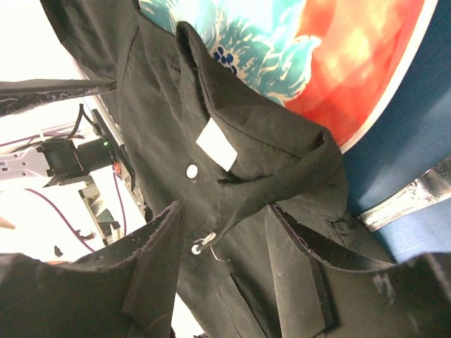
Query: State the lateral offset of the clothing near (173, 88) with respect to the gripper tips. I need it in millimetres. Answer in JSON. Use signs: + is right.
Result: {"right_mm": -44}
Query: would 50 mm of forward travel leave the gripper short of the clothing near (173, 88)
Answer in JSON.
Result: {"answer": true}
